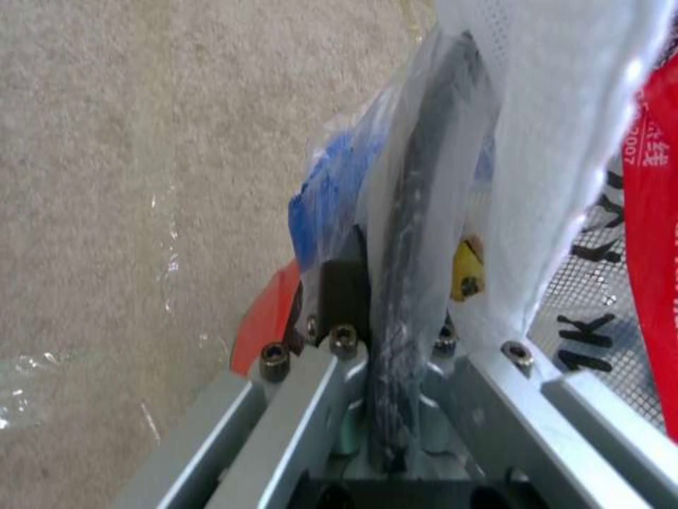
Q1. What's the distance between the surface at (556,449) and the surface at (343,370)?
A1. Somewhere around 4.7 cm.

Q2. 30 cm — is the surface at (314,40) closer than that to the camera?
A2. no

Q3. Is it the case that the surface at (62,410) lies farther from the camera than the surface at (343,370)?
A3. yes

